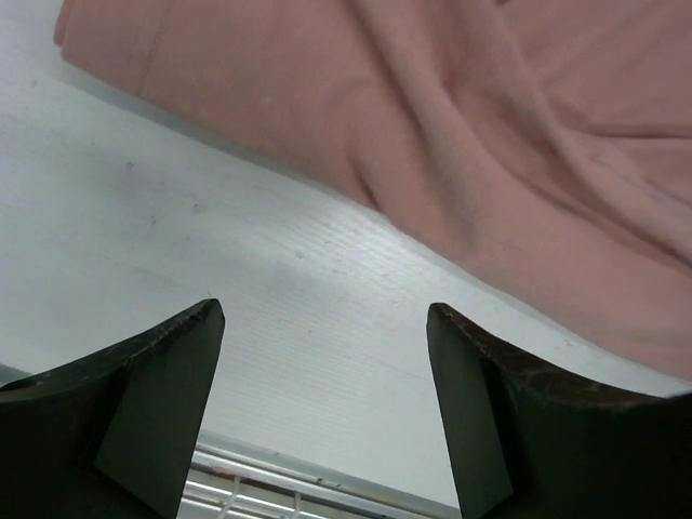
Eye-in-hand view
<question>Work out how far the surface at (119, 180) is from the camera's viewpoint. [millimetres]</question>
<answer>194mm</answer>
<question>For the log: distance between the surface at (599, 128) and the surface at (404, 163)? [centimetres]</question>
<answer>10cm</answer>
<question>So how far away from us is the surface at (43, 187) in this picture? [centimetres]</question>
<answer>19cm</answer>
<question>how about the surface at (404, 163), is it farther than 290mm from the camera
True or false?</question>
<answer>False</answer>
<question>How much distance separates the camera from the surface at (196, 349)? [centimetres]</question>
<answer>12cm</answer>
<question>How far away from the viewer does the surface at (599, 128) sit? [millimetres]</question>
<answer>200mm</answer>
